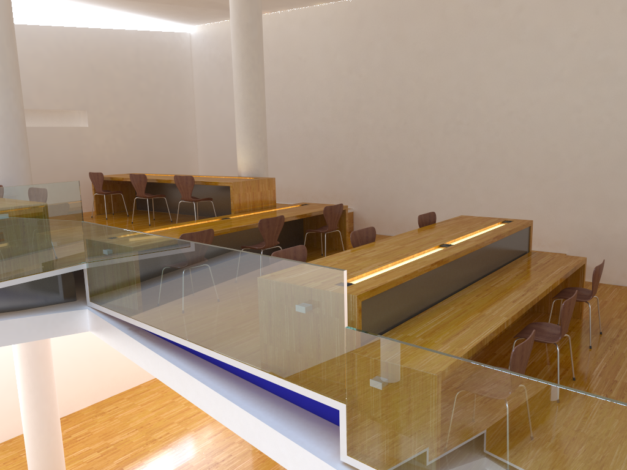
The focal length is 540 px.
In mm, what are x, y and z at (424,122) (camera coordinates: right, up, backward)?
(1542, 1576, -7577)

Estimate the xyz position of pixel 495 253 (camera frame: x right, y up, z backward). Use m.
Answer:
(1.59, -0.16, -4.75)

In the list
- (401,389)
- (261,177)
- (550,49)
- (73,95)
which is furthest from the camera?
(73,95)

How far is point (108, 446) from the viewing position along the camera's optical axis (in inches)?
316

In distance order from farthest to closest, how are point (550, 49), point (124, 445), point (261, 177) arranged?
1. point (124, 445)
2. point (261, 177)
3. point (550, 49)

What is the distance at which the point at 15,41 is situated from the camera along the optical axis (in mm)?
6153

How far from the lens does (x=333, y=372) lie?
3079mm

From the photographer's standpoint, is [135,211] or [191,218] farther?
[135,211]

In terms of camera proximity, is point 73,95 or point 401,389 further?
point 73,95

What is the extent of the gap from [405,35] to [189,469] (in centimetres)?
656

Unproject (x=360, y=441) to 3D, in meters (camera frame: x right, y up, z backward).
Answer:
(0.26, -1.15, -3.01)

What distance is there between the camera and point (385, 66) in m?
7.82

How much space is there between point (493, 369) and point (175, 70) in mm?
9135

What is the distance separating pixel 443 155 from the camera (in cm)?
748

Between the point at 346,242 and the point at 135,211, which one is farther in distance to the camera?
the point at 135,211

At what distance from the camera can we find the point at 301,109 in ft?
29.1

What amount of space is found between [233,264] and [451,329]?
145 cm

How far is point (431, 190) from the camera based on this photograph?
302 inches

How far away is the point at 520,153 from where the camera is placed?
22.4ft

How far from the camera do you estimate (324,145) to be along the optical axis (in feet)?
28.6

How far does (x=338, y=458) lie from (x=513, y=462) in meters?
1.13

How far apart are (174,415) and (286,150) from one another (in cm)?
477

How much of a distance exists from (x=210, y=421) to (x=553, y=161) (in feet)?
20.8
